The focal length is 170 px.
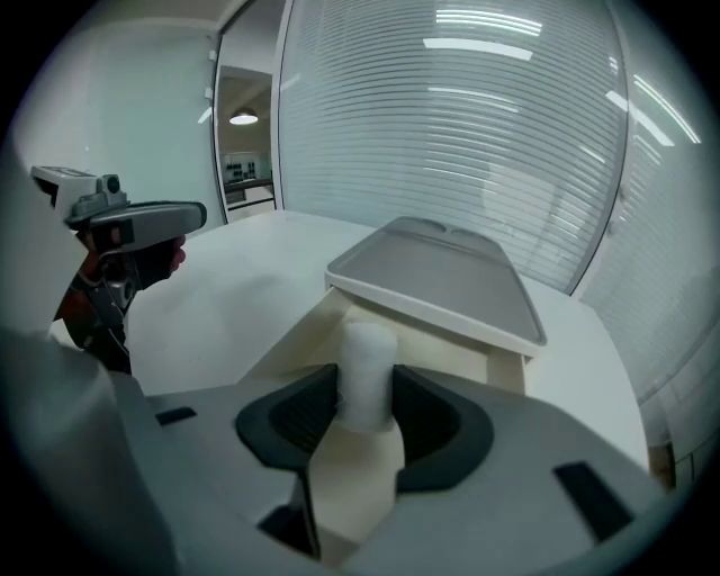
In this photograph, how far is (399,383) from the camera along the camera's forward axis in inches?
3.70

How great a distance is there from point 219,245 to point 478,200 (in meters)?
0.670

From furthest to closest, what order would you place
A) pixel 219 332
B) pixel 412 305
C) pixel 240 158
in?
pixel 240 158
pixel 219 332
pixel 412 305

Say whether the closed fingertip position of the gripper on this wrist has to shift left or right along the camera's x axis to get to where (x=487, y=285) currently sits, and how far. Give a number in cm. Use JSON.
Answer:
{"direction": "right", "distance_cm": 13.5}

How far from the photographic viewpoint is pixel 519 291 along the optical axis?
145mm

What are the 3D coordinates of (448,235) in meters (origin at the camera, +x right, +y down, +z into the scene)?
(0.137, -0.078, 0.248)

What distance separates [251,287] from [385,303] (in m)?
0.231

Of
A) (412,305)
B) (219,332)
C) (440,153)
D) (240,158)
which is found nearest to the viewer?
(412,305)

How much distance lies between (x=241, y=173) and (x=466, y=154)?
7025 millimetres

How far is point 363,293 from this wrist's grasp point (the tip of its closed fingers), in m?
0.060

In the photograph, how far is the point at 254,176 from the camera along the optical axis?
486.6cm

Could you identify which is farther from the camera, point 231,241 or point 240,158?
point 240,158

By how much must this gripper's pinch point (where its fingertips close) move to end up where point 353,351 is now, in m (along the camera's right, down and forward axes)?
(0.002, -0.012, -0.006)

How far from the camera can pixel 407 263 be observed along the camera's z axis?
17.1cm

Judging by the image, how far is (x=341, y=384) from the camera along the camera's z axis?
100mm

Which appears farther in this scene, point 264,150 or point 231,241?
point 264,150

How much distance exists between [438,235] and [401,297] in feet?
0.540

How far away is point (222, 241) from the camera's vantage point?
39.7cm

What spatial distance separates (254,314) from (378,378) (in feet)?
0.632

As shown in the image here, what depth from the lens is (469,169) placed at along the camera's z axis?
1.025 ft

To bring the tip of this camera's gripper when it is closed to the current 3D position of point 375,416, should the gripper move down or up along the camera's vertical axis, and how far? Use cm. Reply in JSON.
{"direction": "down", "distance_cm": 3.4}

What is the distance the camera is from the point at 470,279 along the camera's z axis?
156 millimetres

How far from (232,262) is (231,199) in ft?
15.418

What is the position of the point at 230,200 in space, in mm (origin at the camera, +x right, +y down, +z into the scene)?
(-3247, -2069, 3316)

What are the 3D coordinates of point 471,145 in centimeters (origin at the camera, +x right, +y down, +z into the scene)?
(25.0, -31.7, 28.1)

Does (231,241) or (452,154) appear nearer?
(452,154)

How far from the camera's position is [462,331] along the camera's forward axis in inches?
4.64
